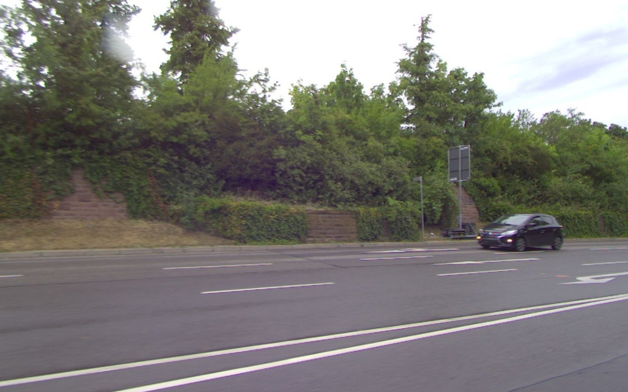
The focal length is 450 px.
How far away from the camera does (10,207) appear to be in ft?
46.0

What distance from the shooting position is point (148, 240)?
14546 mm

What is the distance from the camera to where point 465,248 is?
17992 millimetres

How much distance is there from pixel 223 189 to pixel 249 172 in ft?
4.88

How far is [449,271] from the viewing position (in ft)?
37.5

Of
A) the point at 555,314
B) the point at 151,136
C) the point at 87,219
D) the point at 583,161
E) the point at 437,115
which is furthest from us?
the point at 583,161

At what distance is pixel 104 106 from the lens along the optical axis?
51.5 feet

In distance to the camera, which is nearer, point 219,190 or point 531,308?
point 531,308

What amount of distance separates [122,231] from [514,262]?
41.1 feet

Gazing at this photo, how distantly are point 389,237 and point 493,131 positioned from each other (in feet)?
50.6

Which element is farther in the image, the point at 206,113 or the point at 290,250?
the point at 206,113

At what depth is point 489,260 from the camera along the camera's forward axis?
14.3 metres

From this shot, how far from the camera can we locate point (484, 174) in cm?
2765

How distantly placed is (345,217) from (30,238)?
11.6 meters

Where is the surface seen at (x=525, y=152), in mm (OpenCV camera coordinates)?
(12426, -2497, 28088)

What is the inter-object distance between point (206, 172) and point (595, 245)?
17.9 meters

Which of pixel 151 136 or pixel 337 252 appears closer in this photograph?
pixel 337 252

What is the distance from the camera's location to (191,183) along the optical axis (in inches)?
695

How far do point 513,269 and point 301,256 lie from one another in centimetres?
582

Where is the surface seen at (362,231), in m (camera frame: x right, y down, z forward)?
(1.97, 1.41, 18.99)

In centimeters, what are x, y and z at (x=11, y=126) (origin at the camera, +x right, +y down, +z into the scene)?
(-1046, -233, 1464)

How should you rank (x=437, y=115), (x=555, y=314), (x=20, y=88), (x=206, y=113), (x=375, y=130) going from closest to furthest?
1. (x=555, y=314)
2. (x=20, y=88)
3. (x=206, y=113)
4. (x=375, y=130)
5. (x=437, y=115)

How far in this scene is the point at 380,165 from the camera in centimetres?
2131
